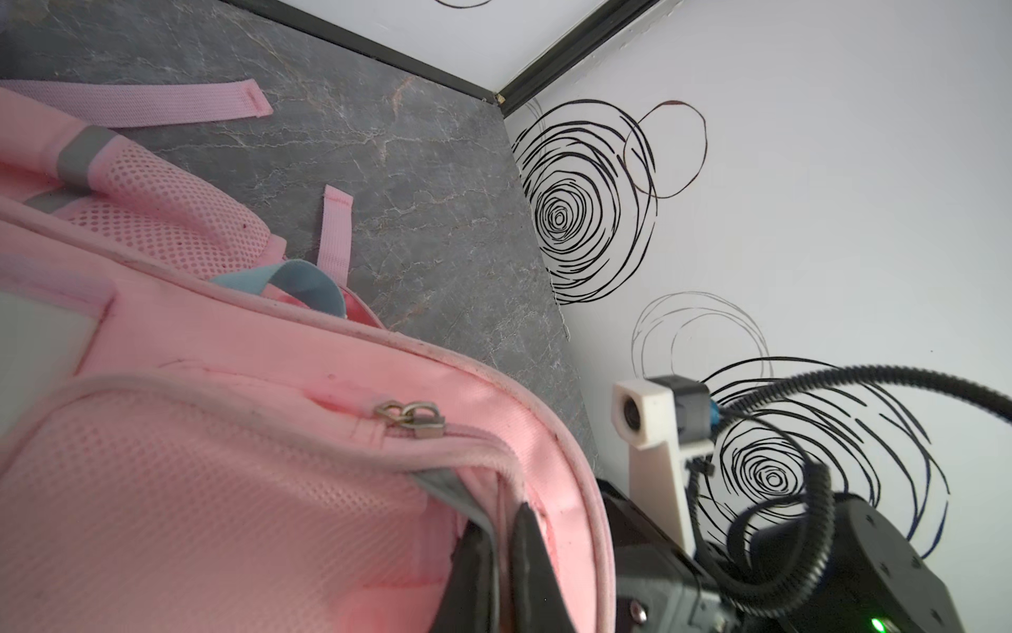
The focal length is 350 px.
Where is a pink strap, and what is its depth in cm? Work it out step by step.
Position in the image: (110, 106)
Opposite edges: (136, 85), (136, 127)
Apparent span = 127 − 85 = 42 px
Real span ≈ 2.9 cm
Depth = focal length × real span ÷ apparent span = 350 × 2.9 ÷ 42 = 24.2 cm
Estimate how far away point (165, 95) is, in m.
0.253
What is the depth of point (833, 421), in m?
0.465
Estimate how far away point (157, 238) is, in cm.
23.0
